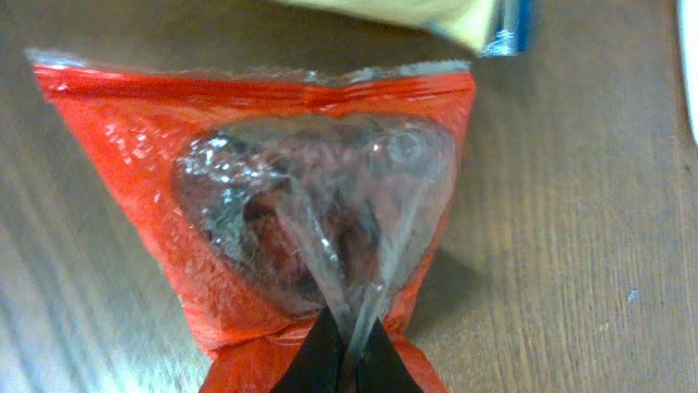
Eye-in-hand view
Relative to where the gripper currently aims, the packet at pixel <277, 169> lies 2.2 centimetres to the left and 3.1 centimetres up.
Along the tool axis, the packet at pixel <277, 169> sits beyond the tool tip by 3.4 centimetres.
